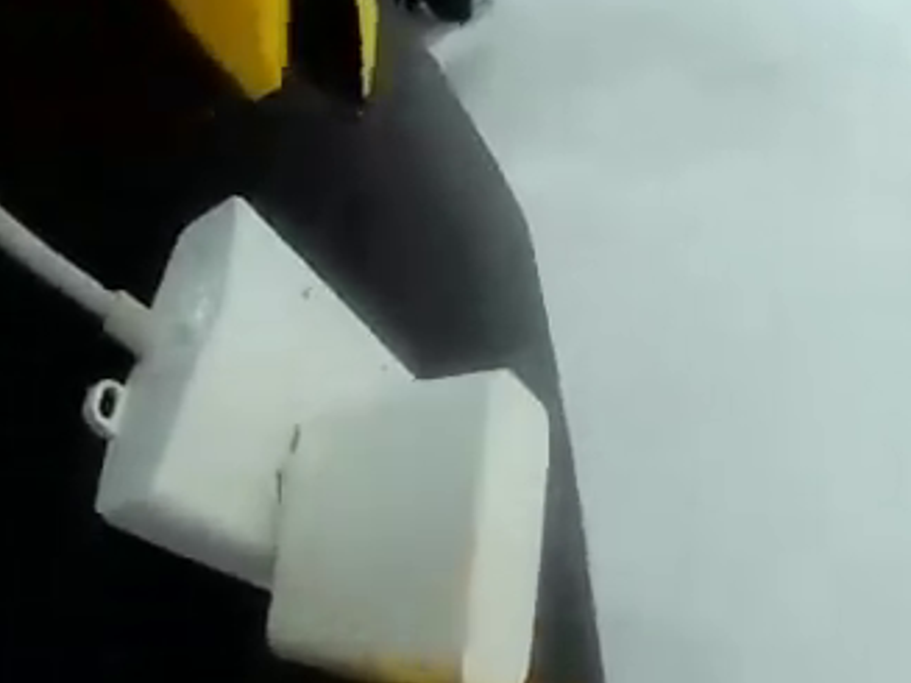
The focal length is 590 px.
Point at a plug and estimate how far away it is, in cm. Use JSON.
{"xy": [405, 536], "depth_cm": 11.3}
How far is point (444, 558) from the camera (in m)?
0.108
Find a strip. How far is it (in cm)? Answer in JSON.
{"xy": [210, 411], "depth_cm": 12.6}
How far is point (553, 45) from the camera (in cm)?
94.3
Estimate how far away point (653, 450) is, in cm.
62.0
